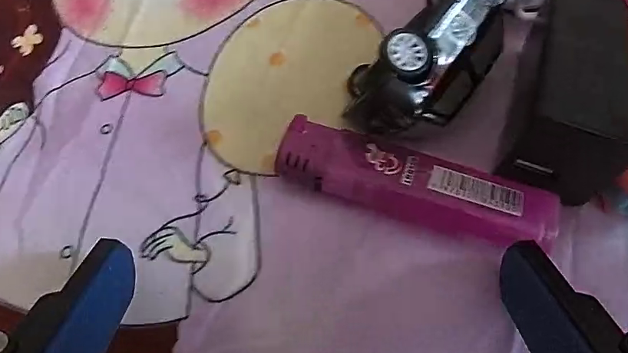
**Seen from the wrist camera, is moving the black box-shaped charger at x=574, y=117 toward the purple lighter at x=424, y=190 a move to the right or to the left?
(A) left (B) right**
A

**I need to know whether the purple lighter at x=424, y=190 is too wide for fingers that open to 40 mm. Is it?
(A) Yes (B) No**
B

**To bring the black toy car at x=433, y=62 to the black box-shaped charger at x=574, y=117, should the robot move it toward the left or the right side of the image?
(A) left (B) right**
B

